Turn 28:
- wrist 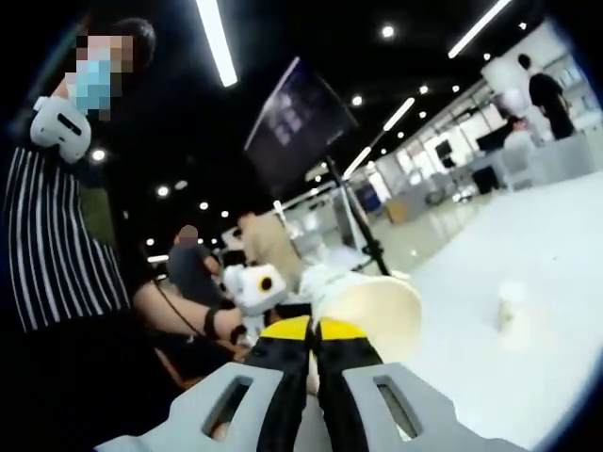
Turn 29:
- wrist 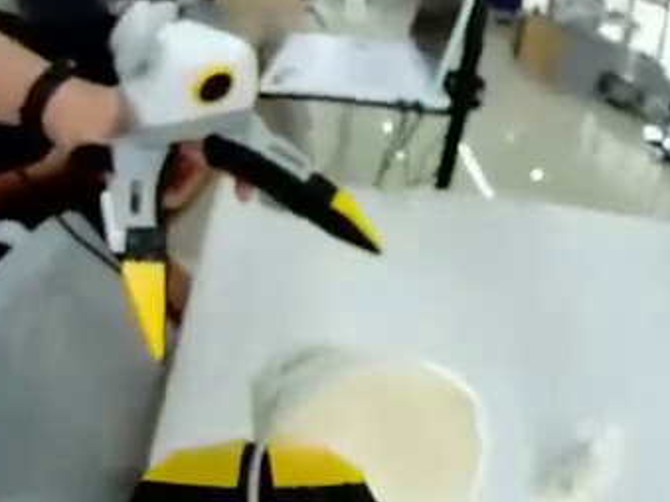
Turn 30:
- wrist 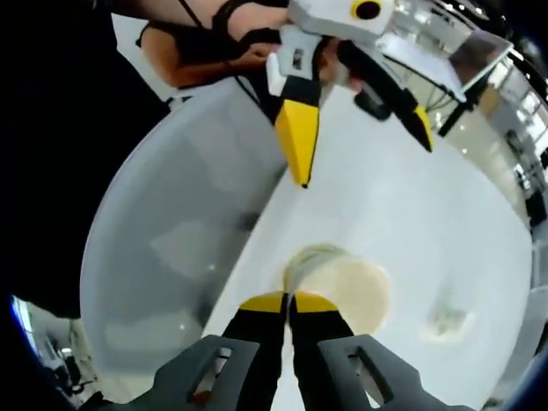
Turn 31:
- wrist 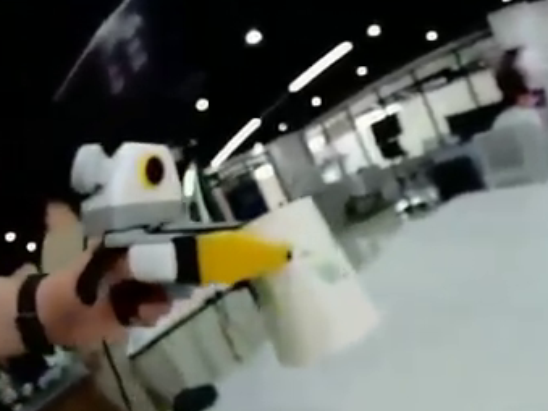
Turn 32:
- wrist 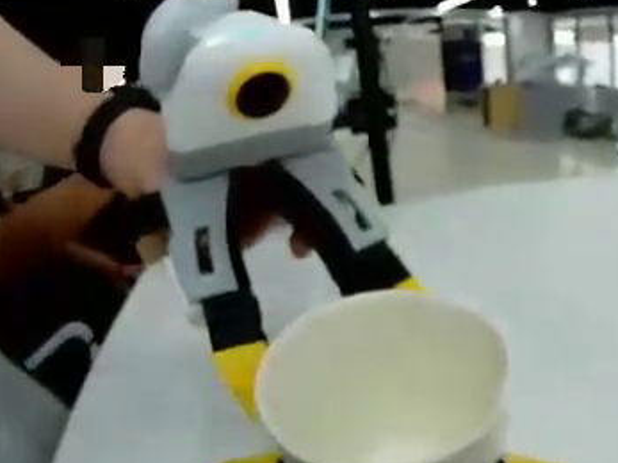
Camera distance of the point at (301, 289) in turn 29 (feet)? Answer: Close to 1.5 feet.
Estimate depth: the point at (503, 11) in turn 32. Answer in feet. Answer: I'd estimate 15.2 feet.
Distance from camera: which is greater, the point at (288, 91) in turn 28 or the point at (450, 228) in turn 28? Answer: The point at (450, 228) in turn 28.
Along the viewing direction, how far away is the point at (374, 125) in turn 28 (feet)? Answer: It's about 14.4 feet away.
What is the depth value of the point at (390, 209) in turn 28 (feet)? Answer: The point at (390, 209) in turn 28 sits about 17.5 feet away.
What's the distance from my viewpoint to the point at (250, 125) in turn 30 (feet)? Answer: Looks like 0.8 feet.
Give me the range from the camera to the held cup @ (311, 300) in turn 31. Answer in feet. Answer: The depth is 0.6 feet.
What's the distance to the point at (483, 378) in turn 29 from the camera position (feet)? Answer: Depth: 1.3 feet.
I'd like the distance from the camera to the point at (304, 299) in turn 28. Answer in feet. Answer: It's roughly 1.0 feet from the lens.
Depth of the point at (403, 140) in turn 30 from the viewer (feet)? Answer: That's 1.1 feet.
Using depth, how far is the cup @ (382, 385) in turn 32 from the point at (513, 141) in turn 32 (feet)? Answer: 17.8 feet
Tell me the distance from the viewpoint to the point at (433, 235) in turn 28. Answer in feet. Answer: 10.7 feet or so.
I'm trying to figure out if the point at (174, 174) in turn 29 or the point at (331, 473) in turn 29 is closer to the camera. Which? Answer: The point at (331, 473) in turn 29 is the nearer one.
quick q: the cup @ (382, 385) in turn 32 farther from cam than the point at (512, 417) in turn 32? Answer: No.
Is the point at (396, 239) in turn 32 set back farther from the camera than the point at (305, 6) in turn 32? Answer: No.
